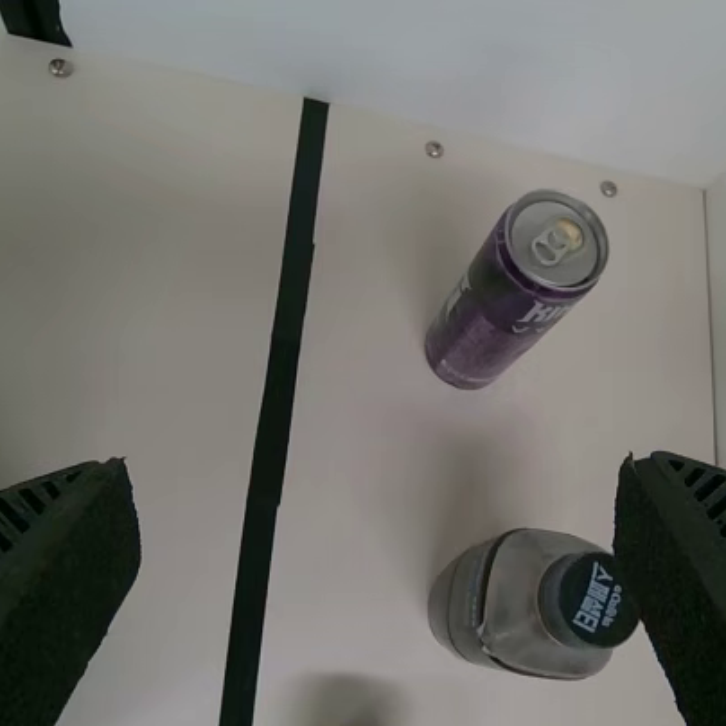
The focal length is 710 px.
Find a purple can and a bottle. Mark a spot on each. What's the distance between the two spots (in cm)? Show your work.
Purple can: at (540, 261), depth ≈ 33.5 cm
Bottle: at (531, 602), depth ≈ 30.5 cm
Offset across the image ≈ 15.5 cm
Depth offset = 33.5 - 30.5 = 3.0 cm
Straight-line distance = √(offset across the image² + depth offset²) = √(15.5² + 3.0²) = 15.8 cm
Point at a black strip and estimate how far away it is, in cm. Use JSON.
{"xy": [272, 439], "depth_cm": 43.4}
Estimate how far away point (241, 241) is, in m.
0.46
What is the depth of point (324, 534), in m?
0.43
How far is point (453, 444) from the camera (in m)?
0.46
